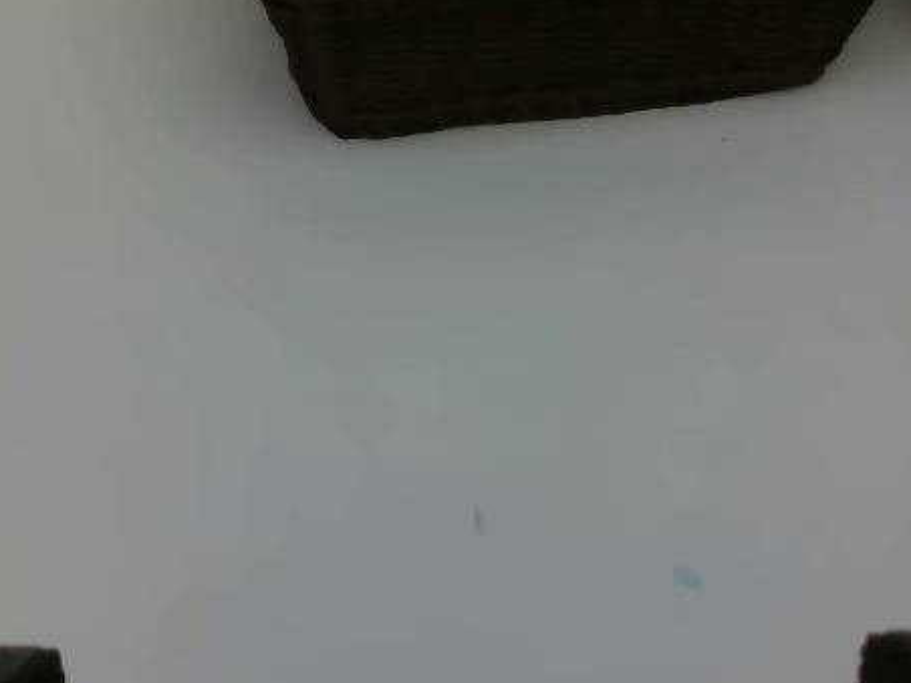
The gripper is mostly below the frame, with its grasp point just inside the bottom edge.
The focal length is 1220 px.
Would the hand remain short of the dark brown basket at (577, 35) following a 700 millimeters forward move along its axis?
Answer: No
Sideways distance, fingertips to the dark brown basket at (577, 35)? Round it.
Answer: Right: 6 centimeters
